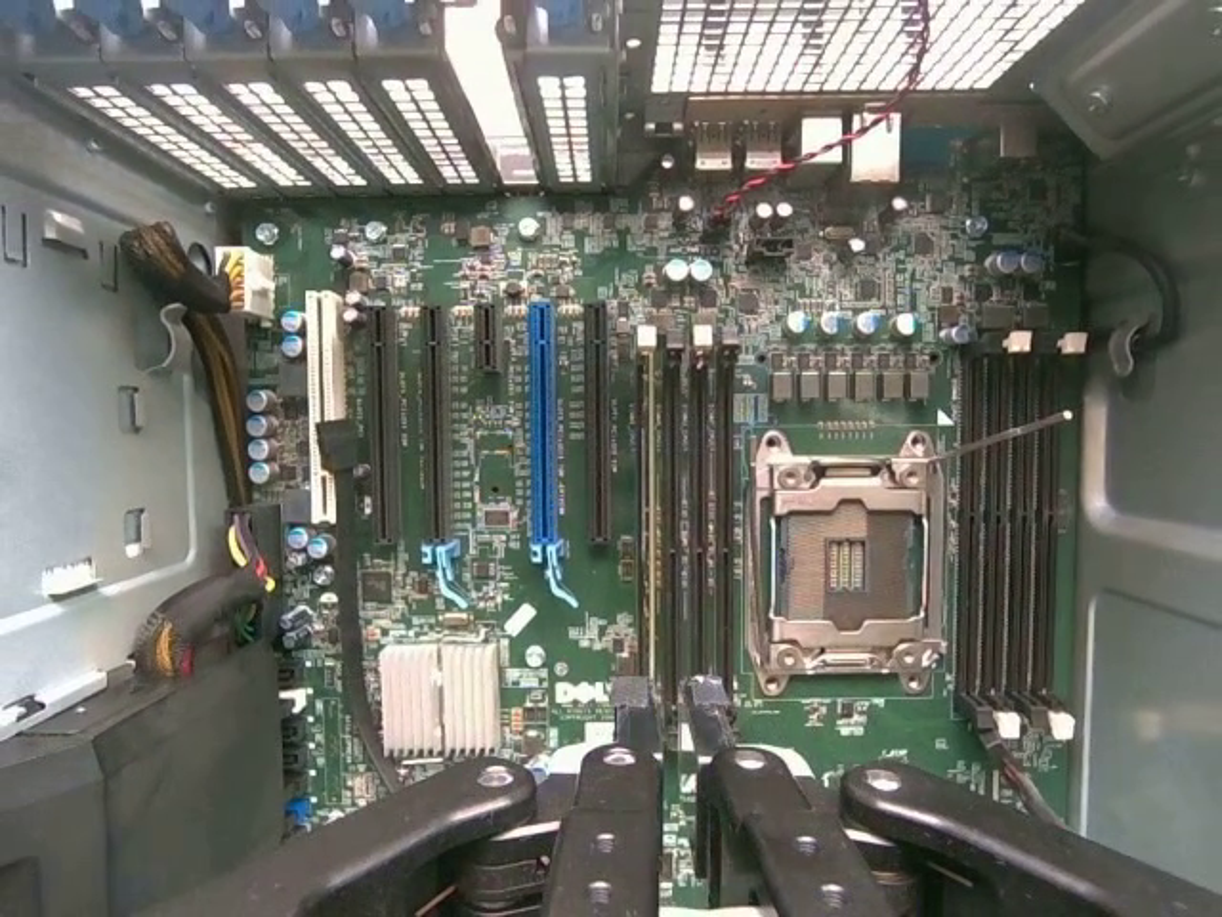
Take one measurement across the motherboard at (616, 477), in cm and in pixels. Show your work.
Actual span: about 31.9 cm
Edge pixels: (258, 486), (1075, 467)
Span in the image = sqrt((1075 - 258)^2 + (486 - 467)^2) = 817 px
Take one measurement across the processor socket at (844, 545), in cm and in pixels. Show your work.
Actual span: about 8.4 cm
Edge pixels: (844, 457), (844, 673)
Span in the image = 673 - 457 = 216 px
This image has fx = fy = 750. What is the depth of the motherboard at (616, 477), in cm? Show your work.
Distance = focal length * actual span / span in the image = 750 * 31.9 / 817 = 29.3 cm
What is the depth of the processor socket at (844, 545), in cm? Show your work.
Distance = focal length * actual span / span in the image = 750 * 8.4 / 216 = 29.2 cm
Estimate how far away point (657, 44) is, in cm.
21.6
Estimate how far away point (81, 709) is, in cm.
19.7
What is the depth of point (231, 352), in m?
0.274
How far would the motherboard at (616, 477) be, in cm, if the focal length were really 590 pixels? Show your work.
Distance = focal length * actual span / span in the image = 590 * 31.9 / 817 = 23.0 cm
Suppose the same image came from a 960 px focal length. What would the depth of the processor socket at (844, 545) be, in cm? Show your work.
Distance = focal length * actual span / span in the image = 960 * 8.4 / 216 = 37.3 cm
